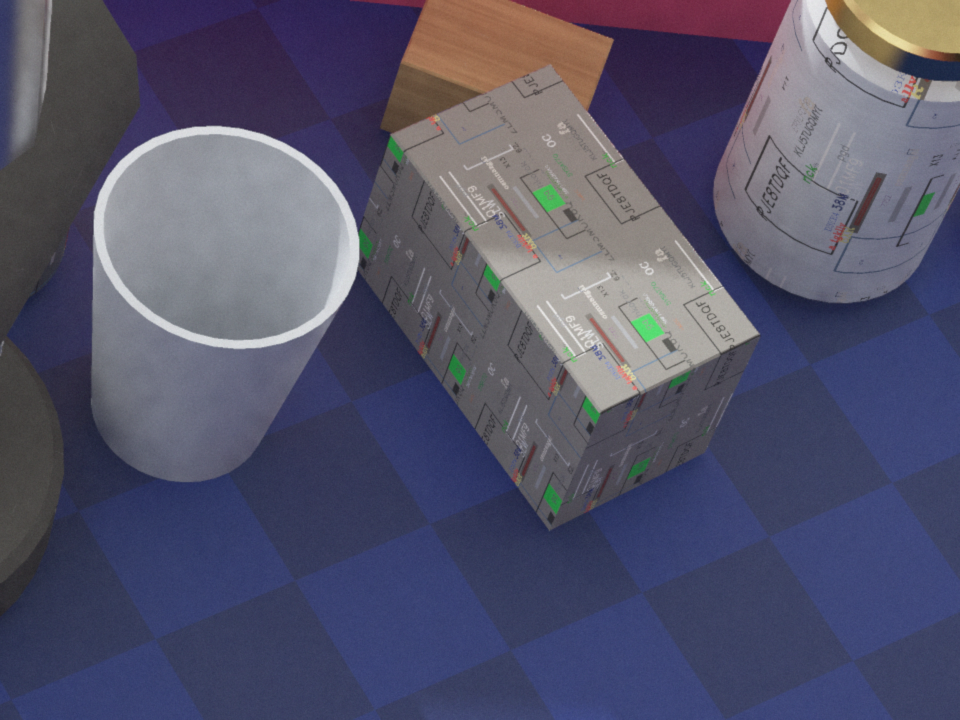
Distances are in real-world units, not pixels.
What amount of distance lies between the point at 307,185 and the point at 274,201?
0.71 inches

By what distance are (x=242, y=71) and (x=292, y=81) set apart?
18mm

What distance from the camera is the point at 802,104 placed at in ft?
4.71

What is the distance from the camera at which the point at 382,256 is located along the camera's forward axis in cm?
145.5

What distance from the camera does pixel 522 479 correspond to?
1.43 metres

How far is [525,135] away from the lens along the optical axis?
1426 millimetres

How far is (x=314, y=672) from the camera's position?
1.38 metres

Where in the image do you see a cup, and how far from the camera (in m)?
[212,273], 1.417 m

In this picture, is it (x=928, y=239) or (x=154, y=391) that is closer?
(x=154, y=391)

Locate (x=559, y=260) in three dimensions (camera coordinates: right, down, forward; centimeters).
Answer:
(2.6, -3.3, 140.1)

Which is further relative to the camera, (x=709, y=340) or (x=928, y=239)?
(x=928, y=239)

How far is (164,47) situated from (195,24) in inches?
0.64

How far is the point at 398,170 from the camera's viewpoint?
1420 millimetres

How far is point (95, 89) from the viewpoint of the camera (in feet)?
4.02

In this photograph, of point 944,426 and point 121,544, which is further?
point 944,426

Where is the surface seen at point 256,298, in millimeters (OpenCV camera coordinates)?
(-75, -21, 1417)

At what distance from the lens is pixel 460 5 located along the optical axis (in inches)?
58.91

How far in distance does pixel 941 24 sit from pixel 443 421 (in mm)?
217
